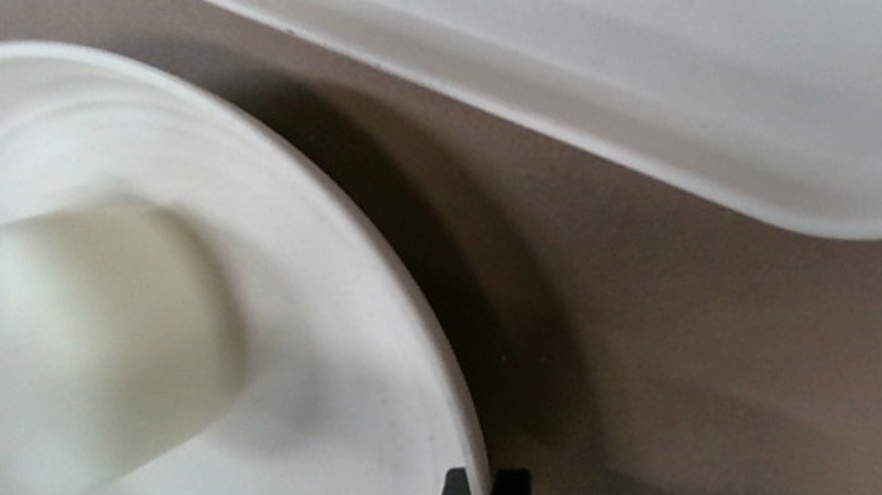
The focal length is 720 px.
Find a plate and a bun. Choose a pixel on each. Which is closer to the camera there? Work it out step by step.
Plate: pixel (337, 412), depth ≈ 17.8 cm
Bun: pixel (95, 331), depth ≈ 14.8 cm
Compare the depths: 14.8 < 17.8
Closer: bun
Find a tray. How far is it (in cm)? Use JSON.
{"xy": [642, 6], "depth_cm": 12.1}
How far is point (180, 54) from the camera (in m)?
0.183
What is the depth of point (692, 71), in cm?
12.0
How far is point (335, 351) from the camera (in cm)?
17.1
